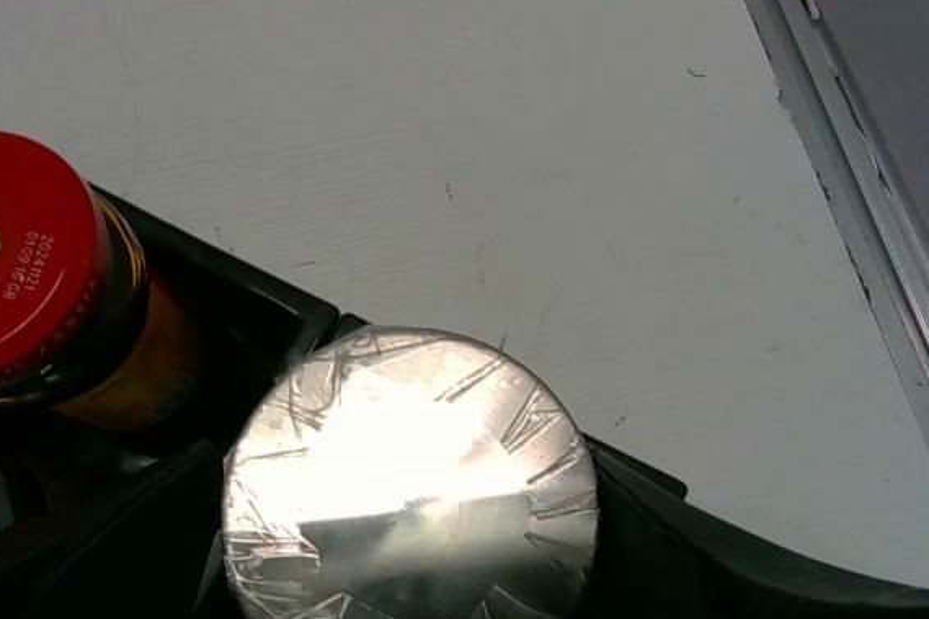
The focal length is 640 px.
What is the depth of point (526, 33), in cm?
32.4
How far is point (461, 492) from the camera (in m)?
0.11
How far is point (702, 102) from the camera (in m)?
0.31
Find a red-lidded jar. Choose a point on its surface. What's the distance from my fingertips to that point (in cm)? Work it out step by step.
Where the fingertips would meet: at (392, 458), depth ≈ 14.9 cm
Red-lidded jar: at (33, 302), depth ≈ 14.6 cm
Ahead = object depth - fingertip depth = 14.6 - 14.9 = -0.3 cm
Right of the fingertips ≈ -8.3 cm
Down from the fingertips ≈ -3.6 cm
Total distance = √(ahead² + right² + down²) = √((-0.3)² + (-8.3)² + (-3.6)²) = 9.1 cm
